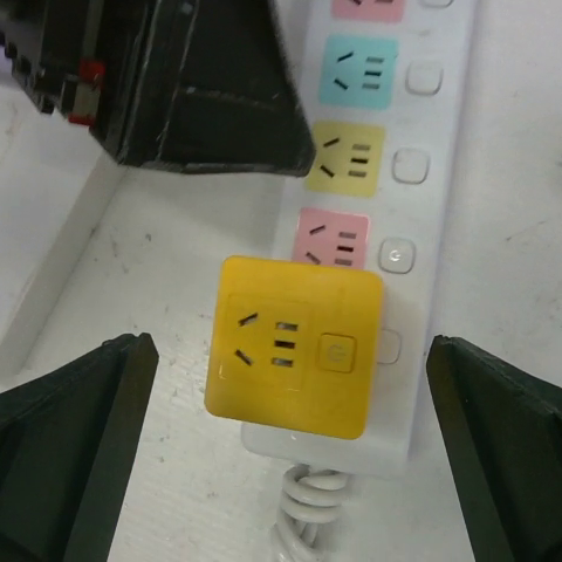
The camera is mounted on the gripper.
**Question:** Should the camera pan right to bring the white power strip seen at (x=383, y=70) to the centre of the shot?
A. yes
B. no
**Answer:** A. yes

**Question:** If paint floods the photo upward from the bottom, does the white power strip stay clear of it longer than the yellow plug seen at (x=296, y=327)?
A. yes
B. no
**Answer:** A. yes

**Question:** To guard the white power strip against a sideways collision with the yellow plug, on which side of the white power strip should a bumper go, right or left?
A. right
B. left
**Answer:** B. left

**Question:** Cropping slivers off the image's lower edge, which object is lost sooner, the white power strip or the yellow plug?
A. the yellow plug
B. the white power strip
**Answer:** A. the yellow plug

